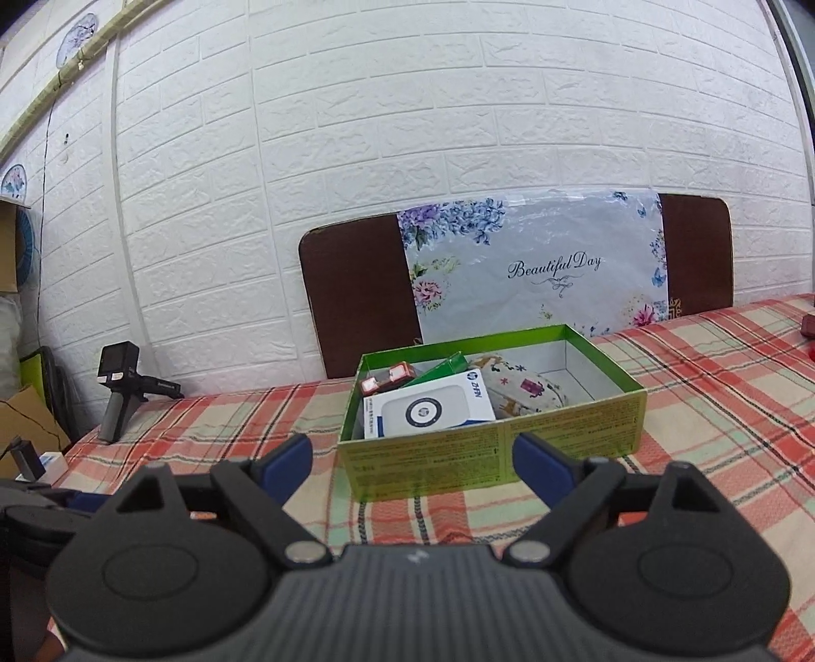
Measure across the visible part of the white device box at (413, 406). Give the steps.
Physical size ≈ 11.1 cm
Opposite edges: (363, 415), (487, 394)
Size in the image = sqrt((487 - 363)^2 + (415 - 394)^2) = 126 px
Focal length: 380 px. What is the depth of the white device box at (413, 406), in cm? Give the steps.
Depth = focal length * physical size / size in the image = 380 * 11.1 / 126 = 33.5 cm
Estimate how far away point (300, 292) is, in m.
0.590
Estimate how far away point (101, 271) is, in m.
0.549
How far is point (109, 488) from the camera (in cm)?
34.5
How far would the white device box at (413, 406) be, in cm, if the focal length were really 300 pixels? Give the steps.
Depth = focal length * physical size / size in the image = 300 * 11.1 / 126 = 26.4 cm
